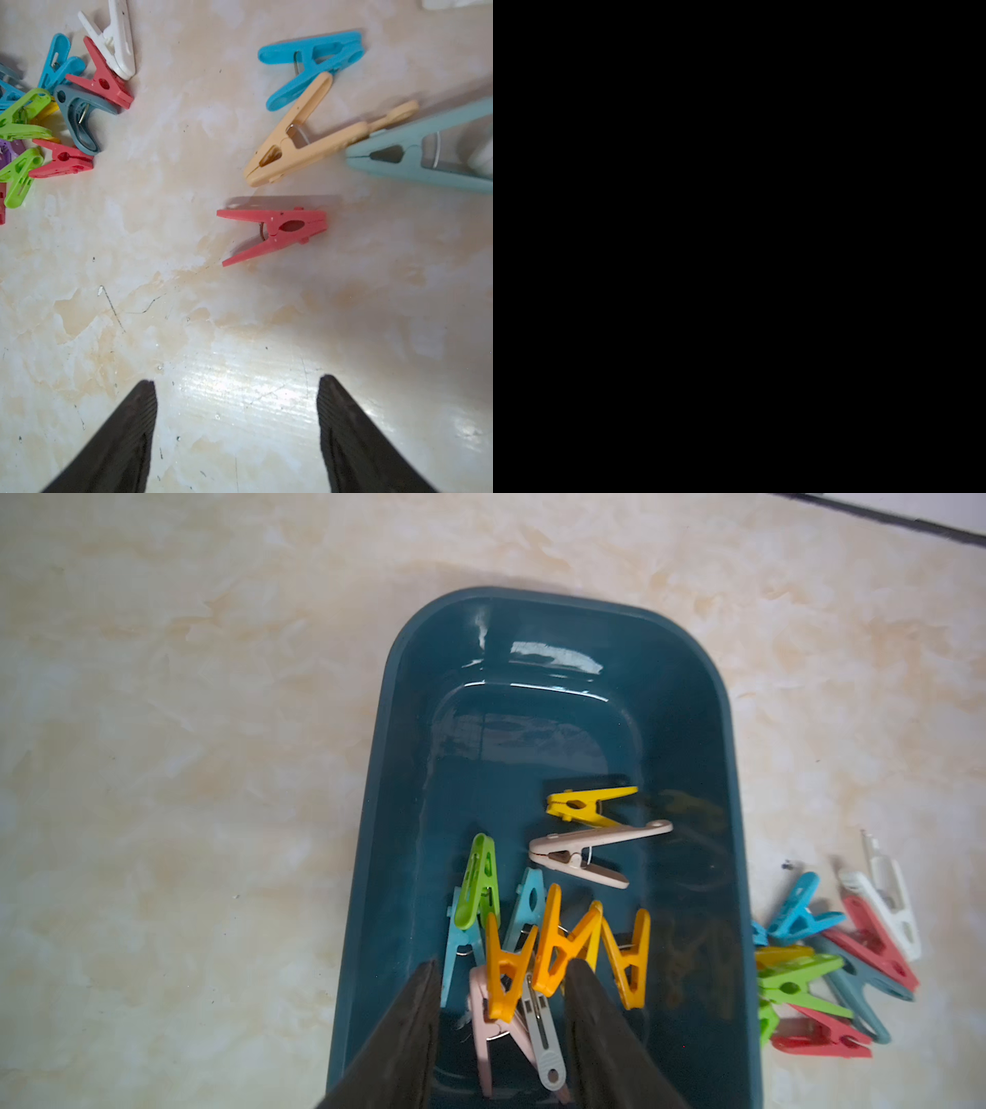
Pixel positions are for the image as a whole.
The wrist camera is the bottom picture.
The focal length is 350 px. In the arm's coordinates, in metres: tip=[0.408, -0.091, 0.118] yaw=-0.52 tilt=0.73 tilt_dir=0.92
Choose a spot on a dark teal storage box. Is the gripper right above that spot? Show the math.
Dark teal storage box: at (532, 733)
Where the gripper would land: (476, 940)
Offset right in the image ≈ 0.033 m
Offset up in the image ≈ 0.110 m
Image right, in the arm's axes = (cos(yaw), sin(yaw)) = (cos(-0.52), sin(-0.52)) = (0.868, -0.497)
Image up, in the arm's axes = (-sin(yaw), cos(yaw)) = (0.497, 0.868)
Move = offset right * image right + offset up * image up = 0.033 * (0.868, -0.497) + 0.110 * (0.497, 0.868) = (0.083, 0.079) m
New position = tip + move = (0.408, -0.091) + (0.083, 0.079) = (0.491, -0.012) m
Length of the move = sqrt(0.083^2 + 0.079^2) = 0.115 m
Lined up (within 0.02 m)? 0.115 >= 0.02, so no
